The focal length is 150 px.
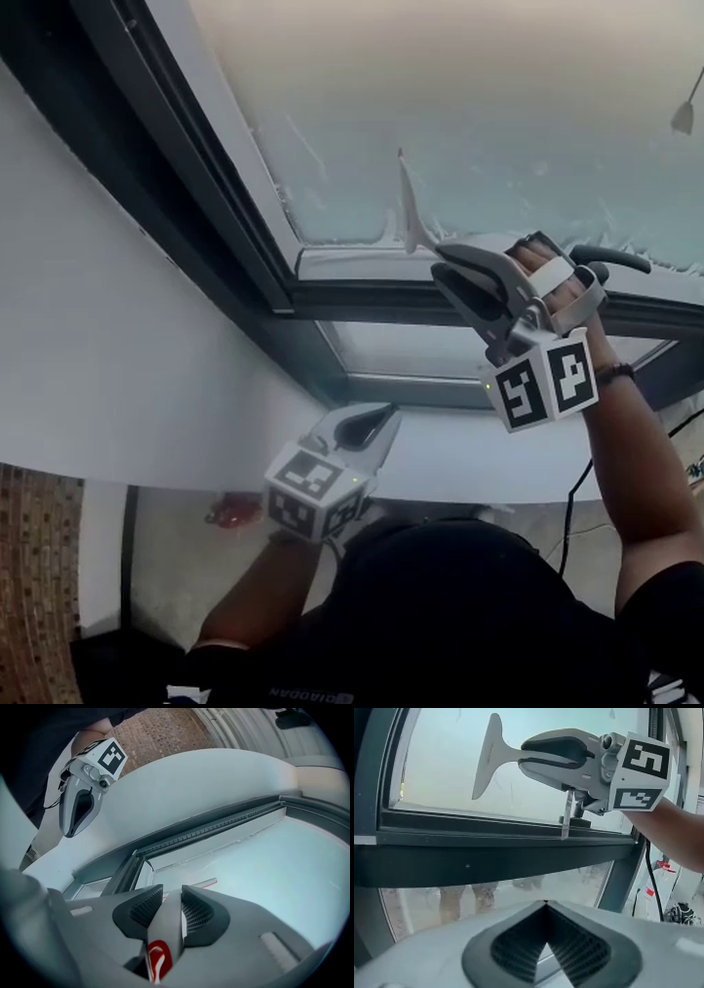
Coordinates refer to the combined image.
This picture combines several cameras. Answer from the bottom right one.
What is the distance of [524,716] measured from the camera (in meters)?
0.231

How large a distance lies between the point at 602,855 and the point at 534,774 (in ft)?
1.191

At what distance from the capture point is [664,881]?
105.9cm

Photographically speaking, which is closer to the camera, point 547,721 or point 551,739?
point 551,739

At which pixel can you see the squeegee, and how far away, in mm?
(491, 756), 195 mm

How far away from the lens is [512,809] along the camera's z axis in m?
0.298

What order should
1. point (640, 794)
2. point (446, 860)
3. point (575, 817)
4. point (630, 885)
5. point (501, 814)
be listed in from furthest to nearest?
1. point (630, 885)
2. point (575, 817)
3. point (501, 814)
4. point (446, 860)
5. point (640, 794)

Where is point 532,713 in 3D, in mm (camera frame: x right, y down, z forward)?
(2, -283, 236)

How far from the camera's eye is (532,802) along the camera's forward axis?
31.6cm

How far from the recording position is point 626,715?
37.8 cm

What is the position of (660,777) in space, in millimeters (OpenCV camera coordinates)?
(137, -70, 107)

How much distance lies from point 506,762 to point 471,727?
0.350 feet

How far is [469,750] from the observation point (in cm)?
21.6

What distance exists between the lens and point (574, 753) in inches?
7.06

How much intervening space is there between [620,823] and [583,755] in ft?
1.761

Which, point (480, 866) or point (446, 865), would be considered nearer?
point (446, 865)

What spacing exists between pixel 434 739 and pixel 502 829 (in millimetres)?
190

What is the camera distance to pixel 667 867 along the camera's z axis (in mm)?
1044
